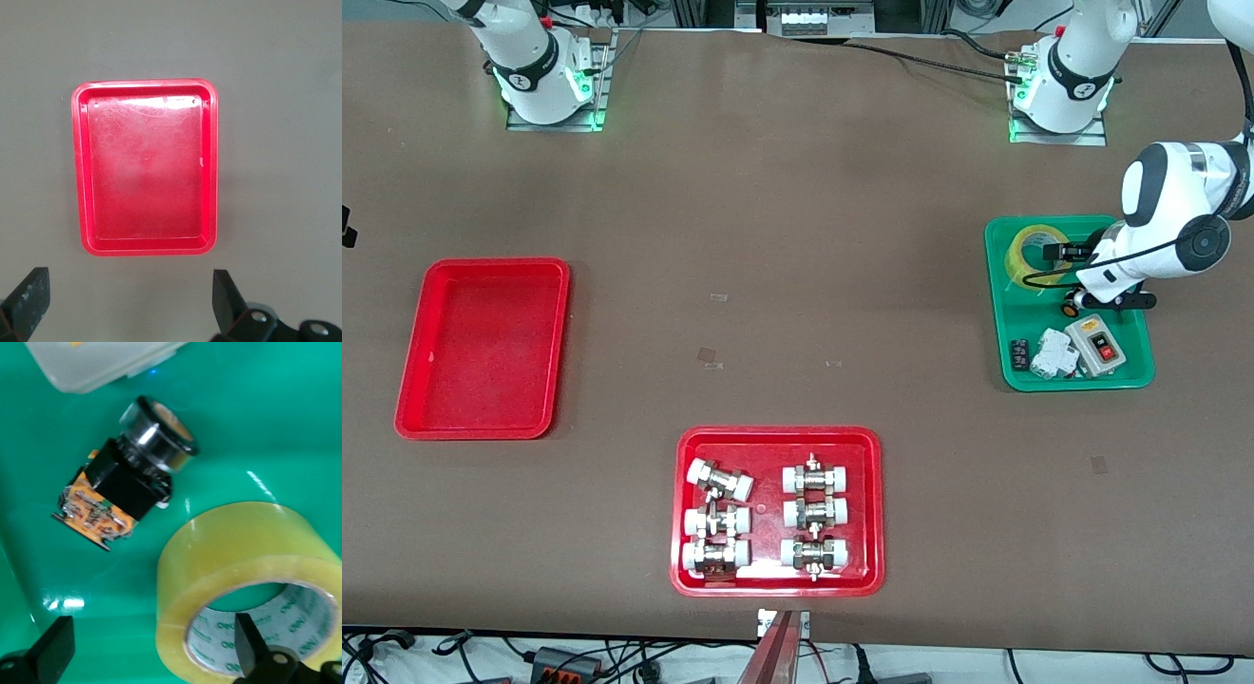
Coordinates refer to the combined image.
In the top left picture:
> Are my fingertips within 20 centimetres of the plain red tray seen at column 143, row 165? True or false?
False
